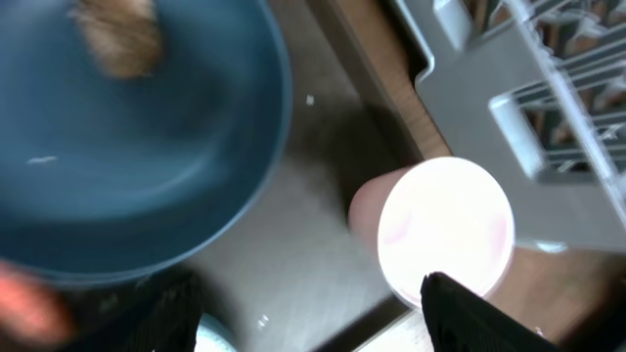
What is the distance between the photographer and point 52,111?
0.196 m

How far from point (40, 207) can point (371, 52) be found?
242 millimetres

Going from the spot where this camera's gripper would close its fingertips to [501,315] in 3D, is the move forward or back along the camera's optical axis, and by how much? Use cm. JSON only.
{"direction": "back", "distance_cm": 2.8}

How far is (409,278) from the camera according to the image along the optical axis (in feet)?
0.515

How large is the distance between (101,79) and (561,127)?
1.111 feet

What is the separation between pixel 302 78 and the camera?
0.228m

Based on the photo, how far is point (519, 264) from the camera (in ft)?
0.872

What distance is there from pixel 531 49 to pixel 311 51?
0.443 feet

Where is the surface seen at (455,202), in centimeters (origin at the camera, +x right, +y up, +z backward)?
(7.1, -1.3, -16.1)

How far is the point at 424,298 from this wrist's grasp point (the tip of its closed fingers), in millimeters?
35

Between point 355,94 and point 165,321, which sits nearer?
point 165,321

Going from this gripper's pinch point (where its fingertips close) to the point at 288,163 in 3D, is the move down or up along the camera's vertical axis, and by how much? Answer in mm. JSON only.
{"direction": "up", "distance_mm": 43}

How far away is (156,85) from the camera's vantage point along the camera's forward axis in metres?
0.208

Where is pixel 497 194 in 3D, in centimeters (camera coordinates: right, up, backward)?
(9.4, -0.9, -16.4)

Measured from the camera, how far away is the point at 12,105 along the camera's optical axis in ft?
0.627

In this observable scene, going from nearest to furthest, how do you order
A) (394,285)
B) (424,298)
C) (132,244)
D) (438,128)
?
(424,298), (394,285), (132,244), (438,128)

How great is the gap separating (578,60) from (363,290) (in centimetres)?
24.7

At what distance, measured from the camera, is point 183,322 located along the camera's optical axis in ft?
0.268

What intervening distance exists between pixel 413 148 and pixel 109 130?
21.1cm

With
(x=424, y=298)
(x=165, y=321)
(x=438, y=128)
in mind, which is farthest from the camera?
(x=438, y=128)

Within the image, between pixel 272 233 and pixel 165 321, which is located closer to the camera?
pixel 165 321

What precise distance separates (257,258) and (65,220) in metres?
0.120

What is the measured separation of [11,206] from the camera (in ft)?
0.593

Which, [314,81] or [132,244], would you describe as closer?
[132,244]

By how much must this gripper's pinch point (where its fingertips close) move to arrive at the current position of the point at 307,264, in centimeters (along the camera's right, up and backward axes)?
(-0.5, -2.9, -13.2)

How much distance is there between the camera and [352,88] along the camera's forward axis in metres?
0.235

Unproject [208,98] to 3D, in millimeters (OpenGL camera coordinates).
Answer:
(-72, 53, -214)
